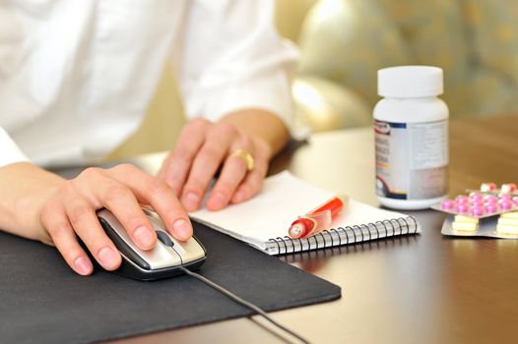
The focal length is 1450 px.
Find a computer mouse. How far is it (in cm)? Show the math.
Pixel: (155, 257)
Opposite edges: (100, 224), (200, 265)
Span in the image = √((200 − 100)² + (265 − 224)²) = 108 px
True span ≈ 7.7 cm
Distance = focal length × true span ÷ span in the image = 1450 × 7.7 ÷ 108 = 103.4 cm
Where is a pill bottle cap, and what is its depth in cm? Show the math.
Pixel: (410, 82)
Opposite edges: (378, 83), (441, 81)
Span in the image = √((441 − 378)² + (83 − 81)²) = 63 px
True span ≈ 5.1 cm
Distance = focal length × true span ÷ span in the image = 1450 × 5.1 ÷ 63 = 117.4 cm
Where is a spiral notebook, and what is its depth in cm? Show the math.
Pixel: (292, 204)
Opposite edges: (190, 214), (419, 226)
Span in the image = √((419 − 190)² + (226 − 214)²) = 229 px
True span ≈ 18.2 cm
Distance = focal length × true span ÷ span in the image = 1450 × 18.2 ÷ 229 = 115.2 cm
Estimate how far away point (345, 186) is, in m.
1.289
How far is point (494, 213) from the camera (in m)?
1.118
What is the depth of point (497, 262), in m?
1.049
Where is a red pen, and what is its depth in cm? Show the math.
Pixel: (316, 219)
Opposite edges: (290, 236), (343, 202)
Span in the image = √((343 − 290)² + (236 − 202)²) = 63 px
True span ≈ 4.8 cm
Distance = focal length × true span ÷ span in the image = 1450 × 4.8 ÷ 63 = 110.5 cm
